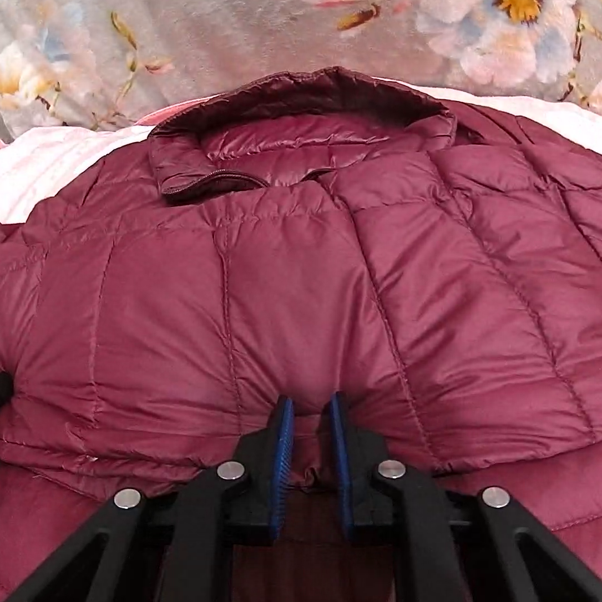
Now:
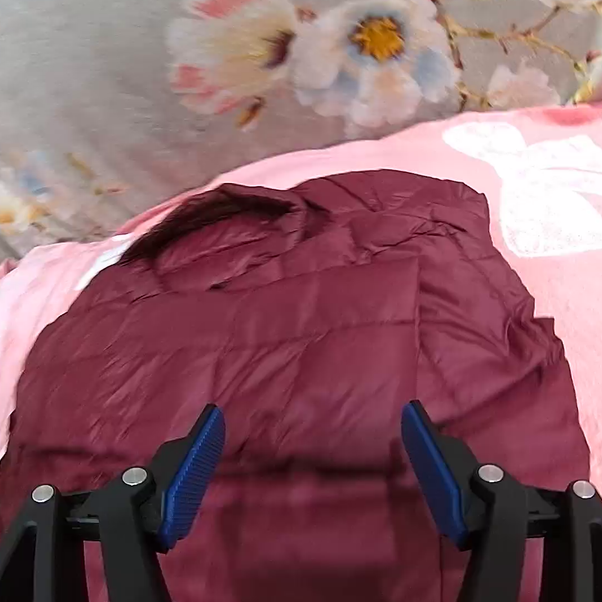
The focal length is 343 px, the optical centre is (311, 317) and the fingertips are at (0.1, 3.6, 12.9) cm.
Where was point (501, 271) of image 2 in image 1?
out of view
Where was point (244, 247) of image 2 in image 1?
[347, 147]
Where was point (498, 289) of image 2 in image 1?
out of view
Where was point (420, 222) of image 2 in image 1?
out of view
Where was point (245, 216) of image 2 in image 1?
[347, 116]
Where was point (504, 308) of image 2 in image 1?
out of view
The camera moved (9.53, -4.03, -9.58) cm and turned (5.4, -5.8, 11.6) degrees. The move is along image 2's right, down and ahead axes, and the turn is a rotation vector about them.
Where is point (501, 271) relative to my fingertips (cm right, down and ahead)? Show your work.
In image 1: out of view, so can't triangulate
Depth ~ 19.0 cm
Right of the camera ~ 11.9 cm
Down from the camera ~ -2.9 cm
Offset = (right, down, depth) - fingertips = (11.9, -2.9, 19.0) - (0.1, 3.6, 12.9) = (11.8, -6.5, 6.1) cm
If I closed now, would that point be between the fingertips? no
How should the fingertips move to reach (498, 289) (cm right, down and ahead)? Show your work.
In image 1: out of view, so can't triangulate
Depth ~ 18.4 cm
Right of the camera ~ 11.2 cm
Down from the camera ~ -1.7 cm
Offset = (right, down, depth) - fingertips = (11.2, -1.7, 18.4) - (0.1, 3.6, 12.9) = (11.1, -5.3, 5.5) cm
If I closed now, would that point be between the fingertips? no
